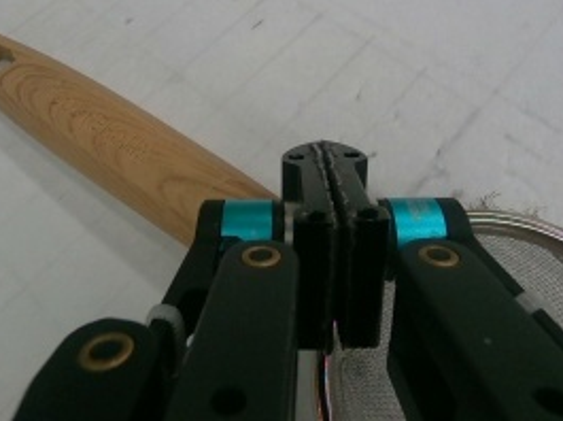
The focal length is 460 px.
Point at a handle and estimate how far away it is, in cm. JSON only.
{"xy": [130, 152], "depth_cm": 12.4}
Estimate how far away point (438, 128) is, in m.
0.130
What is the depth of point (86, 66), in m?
0.149
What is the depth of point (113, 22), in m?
0.157
